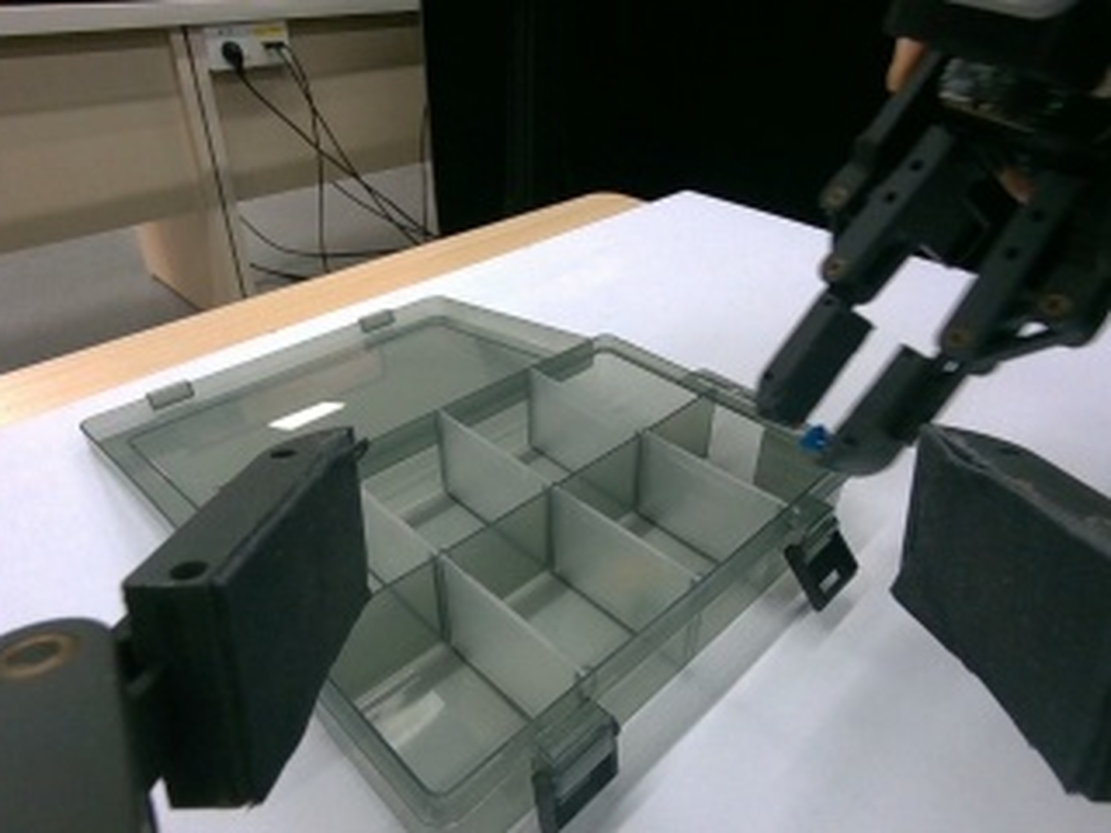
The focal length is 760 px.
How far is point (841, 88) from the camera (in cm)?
101.0
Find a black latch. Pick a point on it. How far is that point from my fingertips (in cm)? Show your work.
Where the fingertips would meet: pixel (640, 467), depth ≈ 11.4 cm
Black latch: pixel (574, 772), depth ≈ 19.1 cm
Ahead = object depth − fingertip depth = 19.1 − 11.4 = 7.7 cm
Right of the fingertips ≈ -1.0 cm
Down from the fingertips ≈ 8.3 cm
Total distance = √(ahead² + right² + down²) = √(7.7² + (-1.0)² + 8.3²) = 11.4 cm
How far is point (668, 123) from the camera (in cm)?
125.8
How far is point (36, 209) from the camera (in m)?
1.333
